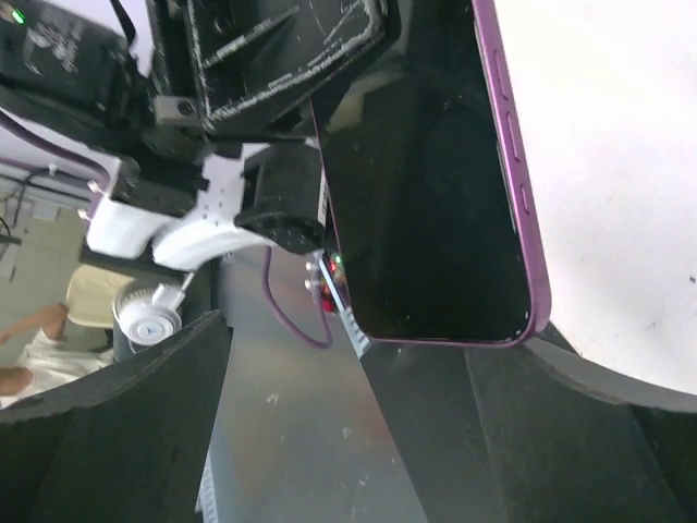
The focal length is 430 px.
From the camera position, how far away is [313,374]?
466mm

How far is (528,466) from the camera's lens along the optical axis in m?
0.096

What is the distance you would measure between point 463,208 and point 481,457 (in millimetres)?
251

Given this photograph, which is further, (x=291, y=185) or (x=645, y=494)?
(x=291, y=185)

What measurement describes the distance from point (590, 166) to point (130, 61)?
292mm

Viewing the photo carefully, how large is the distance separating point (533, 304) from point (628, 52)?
29.4 centimetres

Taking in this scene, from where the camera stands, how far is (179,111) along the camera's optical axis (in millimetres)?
166

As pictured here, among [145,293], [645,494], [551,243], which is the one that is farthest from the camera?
[145,293]

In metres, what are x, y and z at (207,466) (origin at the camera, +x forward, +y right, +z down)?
(0.607, -0.205, 0.287)

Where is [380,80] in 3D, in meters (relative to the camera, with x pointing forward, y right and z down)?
(0.121, 0.009, -0.053)

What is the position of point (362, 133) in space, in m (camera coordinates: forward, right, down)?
(0.129, 0.004, -0.041)

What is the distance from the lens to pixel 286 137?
0.187 metres

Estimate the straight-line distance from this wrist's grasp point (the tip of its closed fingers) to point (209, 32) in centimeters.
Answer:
11.9

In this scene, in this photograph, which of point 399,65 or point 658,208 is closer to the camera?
point 399,65

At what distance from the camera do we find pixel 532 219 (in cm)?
9.3

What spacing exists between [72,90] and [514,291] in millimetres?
229

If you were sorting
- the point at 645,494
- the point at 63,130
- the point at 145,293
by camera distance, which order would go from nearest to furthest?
the point at 645,494
the point at 63,130
the point at 145,293

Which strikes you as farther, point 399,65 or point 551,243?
point 551,243

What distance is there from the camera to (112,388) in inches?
3.26

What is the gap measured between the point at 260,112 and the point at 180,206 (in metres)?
0.187

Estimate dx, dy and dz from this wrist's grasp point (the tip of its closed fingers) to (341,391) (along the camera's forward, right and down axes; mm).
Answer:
(274, -7, 107)

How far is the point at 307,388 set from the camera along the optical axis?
1.533ft

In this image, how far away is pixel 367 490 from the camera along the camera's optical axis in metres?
0.367

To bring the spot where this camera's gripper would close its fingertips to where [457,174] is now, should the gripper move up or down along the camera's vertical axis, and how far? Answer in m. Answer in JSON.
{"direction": "up", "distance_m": 0.040}

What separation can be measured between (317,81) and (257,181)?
23.5 cm

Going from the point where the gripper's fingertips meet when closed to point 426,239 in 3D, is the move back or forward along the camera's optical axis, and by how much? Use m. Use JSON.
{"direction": "back", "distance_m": 0.036}

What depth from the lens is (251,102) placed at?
0.488 ft
